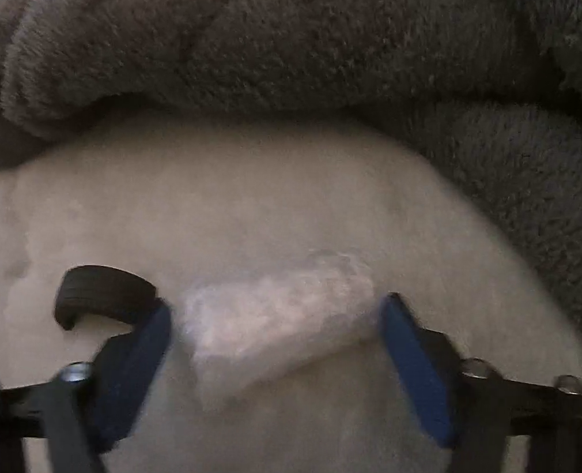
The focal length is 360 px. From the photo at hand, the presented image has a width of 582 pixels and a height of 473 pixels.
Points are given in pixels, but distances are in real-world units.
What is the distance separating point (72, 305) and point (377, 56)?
0.158 meters

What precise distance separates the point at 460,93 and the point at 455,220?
5.4cm

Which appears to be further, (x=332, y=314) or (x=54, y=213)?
(x=54, y=213)

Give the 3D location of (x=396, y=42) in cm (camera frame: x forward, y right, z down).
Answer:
(11.9, 4.2, -7.4)

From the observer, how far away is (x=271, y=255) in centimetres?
14.1

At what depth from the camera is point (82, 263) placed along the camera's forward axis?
0.489 ft

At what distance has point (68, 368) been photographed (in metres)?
0.068

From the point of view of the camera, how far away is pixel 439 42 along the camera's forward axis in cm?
11.4

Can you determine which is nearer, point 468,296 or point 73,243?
point 468,296

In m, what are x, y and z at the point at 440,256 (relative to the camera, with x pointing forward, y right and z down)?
(0.131, 0.059, 0.009)

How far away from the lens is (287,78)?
0.443 ft

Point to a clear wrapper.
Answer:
[277, 312]

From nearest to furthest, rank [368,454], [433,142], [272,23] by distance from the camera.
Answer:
1. [368,454]
2. [272,23]
3. [433,142]

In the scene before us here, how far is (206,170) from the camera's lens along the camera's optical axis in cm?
17.3

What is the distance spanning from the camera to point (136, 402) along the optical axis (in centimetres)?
7.7

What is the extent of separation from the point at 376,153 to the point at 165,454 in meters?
0.157

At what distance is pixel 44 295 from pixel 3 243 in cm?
6.3

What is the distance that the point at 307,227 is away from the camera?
14.7 centimetres
